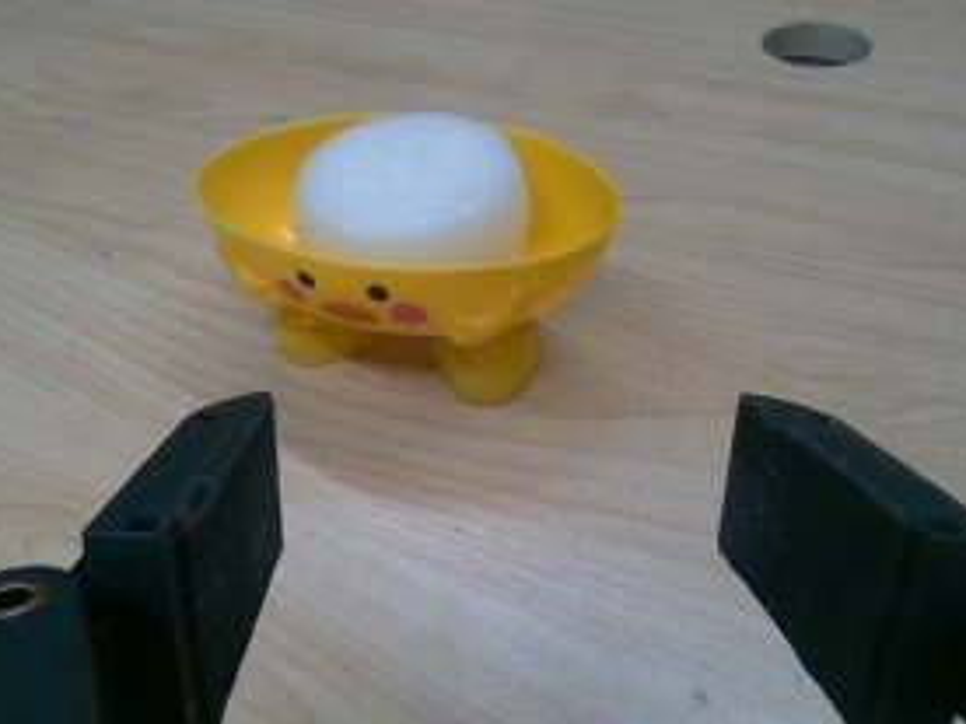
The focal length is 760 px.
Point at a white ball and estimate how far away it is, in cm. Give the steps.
Pixel: (411, 194)
Edges: (295, 188), (523, 188)
Span in pixels = 523 - 295 = 228 px
Actual span: about 6.1 cm
Distance from the camera = focal length * actual span / span in pixels = 760 * 6.1 / 228 = 20.3 cm
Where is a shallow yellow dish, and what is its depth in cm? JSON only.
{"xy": [344, 302], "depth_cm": 20.3}
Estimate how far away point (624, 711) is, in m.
0.168
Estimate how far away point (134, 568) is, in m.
0.068
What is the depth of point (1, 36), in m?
0.467
